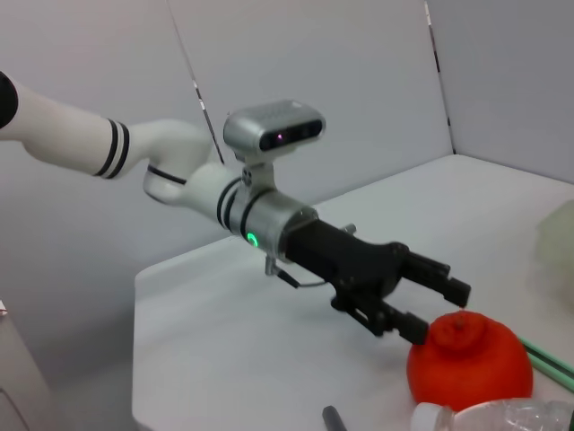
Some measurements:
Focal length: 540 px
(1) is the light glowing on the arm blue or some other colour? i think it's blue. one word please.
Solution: green
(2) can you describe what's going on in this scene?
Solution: a white robot arm with a black two-fingered gripper and a silver camera mounted on it is reaching over a white table. a round red object sits right by the gripper's fingers, with a clear bottle lying in front of it. there's also something green and stick-like on the right, and plain grey panels in the background.
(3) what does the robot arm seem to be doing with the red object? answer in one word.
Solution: grasping
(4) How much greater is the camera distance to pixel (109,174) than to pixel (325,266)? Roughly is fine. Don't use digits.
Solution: Eight centimetres
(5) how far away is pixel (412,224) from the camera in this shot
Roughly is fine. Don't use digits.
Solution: Seventy-five centimetres
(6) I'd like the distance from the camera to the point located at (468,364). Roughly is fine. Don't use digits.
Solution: Thirty-eight centimetres
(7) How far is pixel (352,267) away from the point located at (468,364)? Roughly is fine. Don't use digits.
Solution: Eleven centimetres
